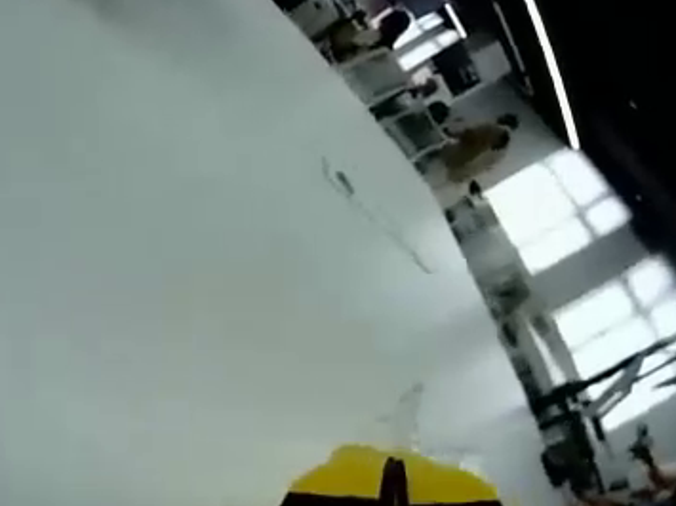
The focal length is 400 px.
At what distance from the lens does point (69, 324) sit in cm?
14.2

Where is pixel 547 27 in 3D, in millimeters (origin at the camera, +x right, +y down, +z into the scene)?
(2081, -2403, 3305)

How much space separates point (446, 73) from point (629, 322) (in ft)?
11.029

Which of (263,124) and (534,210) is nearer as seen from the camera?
(263,124)

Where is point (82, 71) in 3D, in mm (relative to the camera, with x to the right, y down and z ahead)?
(-174, -119, 208)

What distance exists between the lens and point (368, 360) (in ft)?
1.148

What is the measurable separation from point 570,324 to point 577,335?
0.166 metres

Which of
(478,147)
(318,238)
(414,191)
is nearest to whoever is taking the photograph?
(318,238)

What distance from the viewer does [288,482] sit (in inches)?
7.69

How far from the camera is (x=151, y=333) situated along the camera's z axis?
7.07 inches

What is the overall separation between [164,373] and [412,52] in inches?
249.79

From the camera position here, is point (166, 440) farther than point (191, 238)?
No

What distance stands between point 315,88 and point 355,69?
6.354 feet

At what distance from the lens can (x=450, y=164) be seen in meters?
3.419

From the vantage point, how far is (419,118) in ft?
9.842

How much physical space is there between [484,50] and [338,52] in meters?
3.869

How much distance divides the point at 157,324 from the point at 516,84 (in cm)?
675.3

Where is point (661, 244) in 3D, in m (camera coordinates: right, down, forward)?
(3.854, -0.141, 3.702)

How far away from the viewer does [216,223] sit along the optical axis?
0.888 feet

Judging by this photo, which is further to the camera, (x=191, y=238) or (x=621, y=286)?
(x=621, y=286)

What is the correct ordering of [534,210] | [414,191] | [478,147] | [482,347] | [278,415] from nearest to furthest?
1. [278,415]
2. [482,347]
3. [414,191]
4. [478,147]
5. [534,210]

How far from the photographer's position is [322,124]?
0.627 meters

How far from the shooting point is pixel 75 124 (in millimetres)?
190
